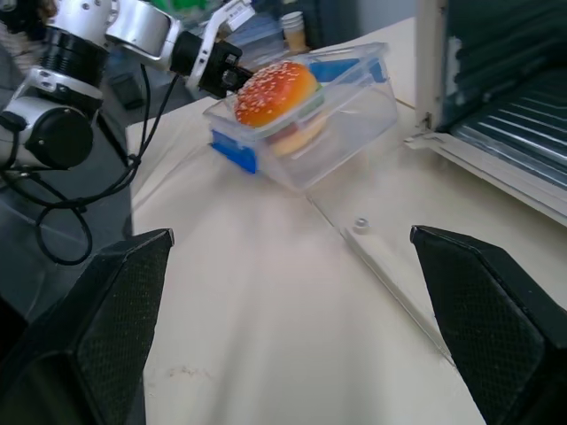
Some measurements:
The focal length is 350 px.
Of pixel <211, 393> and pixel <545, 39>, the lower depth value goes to pixel <211, 393>.
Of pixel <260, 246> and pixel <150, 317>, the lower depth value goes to pixel <150, 317>.
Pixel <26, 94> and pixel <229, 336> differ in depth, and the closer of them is pixel <229, 336>.
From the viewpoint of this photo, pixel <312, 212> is 35.1 cm away.
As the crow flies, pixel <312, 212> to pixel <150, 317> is 27.7 cm.
